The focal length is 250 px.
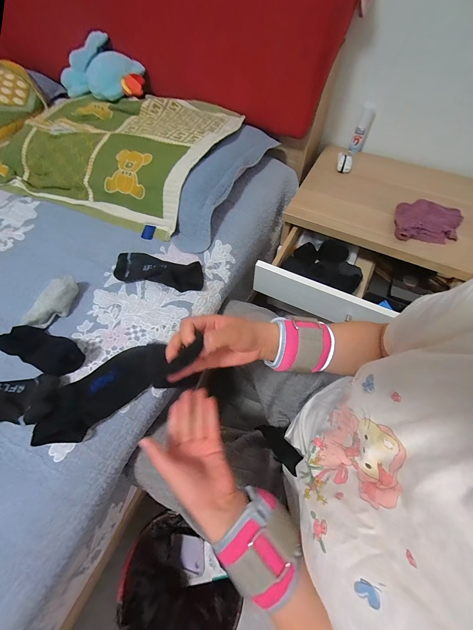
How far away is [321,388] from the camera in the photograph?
1.614 ft

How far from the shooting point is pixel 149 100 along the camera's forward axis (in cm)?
64.3

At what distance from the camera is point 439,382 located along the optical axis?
19.3cm

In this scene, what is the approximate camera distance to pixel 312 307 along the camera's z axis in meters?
0.621

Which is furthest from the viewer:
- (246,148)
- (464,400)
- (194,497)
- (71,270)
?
(246,148)

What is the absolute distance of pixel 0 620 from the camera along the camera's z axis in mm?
299

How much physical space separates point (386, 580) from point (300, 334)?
236mm

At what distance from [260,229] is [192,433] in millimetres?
490

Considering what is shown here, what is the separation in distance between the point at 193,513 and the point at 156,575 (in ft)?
1.708

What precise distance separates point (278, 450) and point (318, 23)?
37.32 inches

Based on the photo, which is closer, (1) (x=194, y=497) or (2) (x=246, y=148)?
(1) (x=194, y=497)

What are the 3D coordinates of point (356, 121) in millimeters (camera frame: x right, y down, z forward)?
(384, -619, 798)

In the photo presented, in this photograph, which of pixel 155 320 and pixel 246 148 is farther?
pixel 246 148

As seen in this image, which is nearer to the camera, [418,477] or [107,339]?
[418,477]

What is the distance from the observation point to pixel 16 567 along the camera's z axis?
1.031 ft

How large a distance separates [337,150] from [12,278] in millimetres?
933

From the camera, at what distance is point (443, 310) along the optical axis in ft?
0.799

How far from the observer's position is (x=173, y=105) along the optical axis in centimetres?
66.3

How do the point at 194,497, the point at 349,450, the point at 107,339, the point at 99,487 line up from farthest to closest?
the point at 107,339 > the point at 99,487 > the point at 194,497 > the point at 349,450

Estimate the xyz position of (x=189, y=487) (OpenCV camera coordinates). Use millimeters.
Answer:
(-55, 203, 294)

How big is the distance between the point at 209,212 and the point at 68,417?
46.4 cm

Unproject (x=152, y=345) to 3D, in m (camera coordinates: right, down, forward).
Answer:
(-0.151, 0.056, 0.448)

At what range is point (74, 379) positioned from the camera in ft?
1.343
